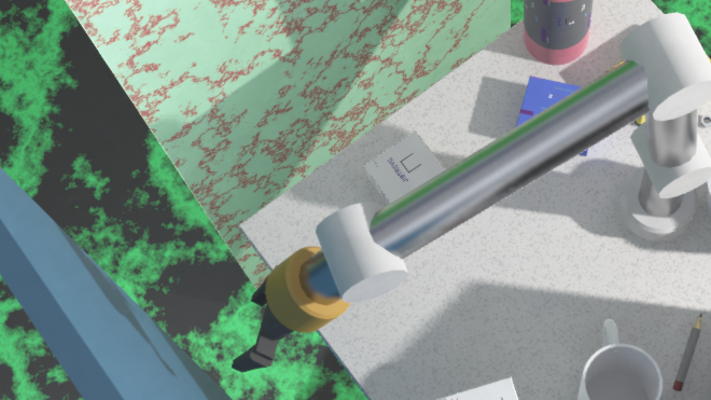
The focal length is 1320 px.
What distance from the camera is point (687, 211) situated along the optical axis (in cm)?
140.8

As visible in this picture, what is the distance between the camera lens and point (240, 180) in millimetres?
1917

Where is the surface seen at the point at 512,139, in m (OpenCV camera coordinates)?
(0.132, -0.051, 1.107)

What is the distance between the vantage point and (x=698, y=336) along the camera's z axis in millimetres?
1389

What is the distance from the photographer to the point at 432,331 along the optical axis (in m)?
1.43

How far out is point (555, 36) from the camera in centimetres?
145.5

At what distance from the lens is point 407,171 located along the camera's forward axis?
4.811ft

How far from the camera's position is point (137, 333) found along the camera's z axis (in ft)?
4.10

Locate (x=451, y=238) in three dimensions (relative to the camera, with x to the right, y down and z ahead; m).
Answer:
(0.107, 0.043, 1.465)

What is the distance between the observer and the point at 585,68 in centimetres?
151.7

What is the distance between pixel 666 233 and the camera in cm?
140.8

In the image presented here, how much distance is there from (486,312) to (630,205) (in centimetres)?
19.4

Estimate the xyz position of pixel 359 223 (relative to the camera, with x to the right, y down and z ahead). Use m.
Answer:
(0.003, 0.020, 1.132)
